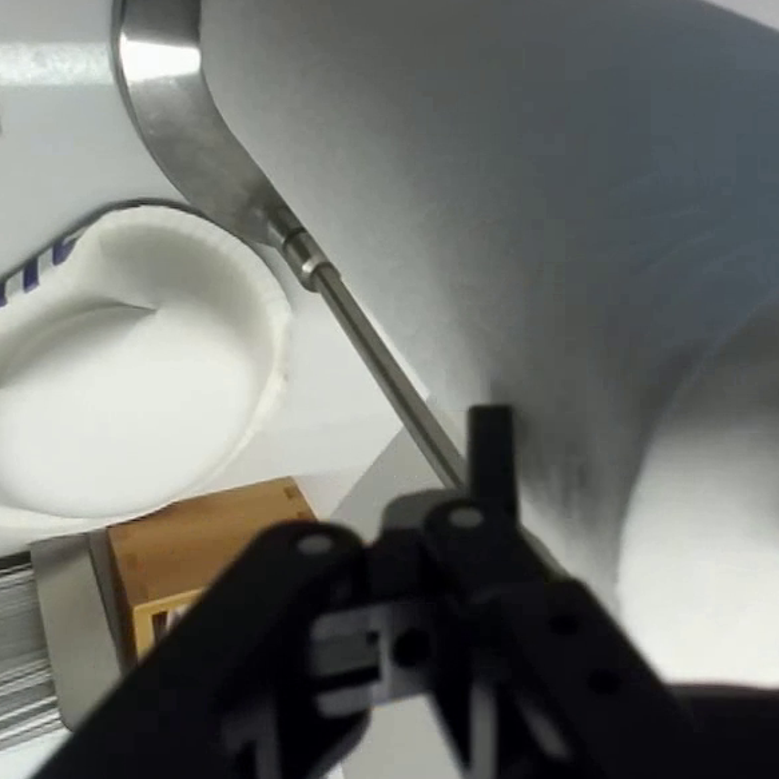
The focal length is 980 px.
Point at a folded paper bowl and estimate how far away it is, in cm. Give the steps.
Position in the image: (111, 412)
Endpoints: (18, 273), (179, 499)
Apparent span = sqrt((179 - 18)^2 + (499 - 273)^2) = 277 px
Actual span ≈ 11.2 cm
Distance = focal length * actual span / apparent span = 980 * 11.2 / 277 = 39.6 cm
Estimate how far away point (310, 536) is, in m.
0.118
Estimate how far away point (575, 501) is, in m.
0.146
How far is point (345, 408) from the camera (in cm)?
47.1
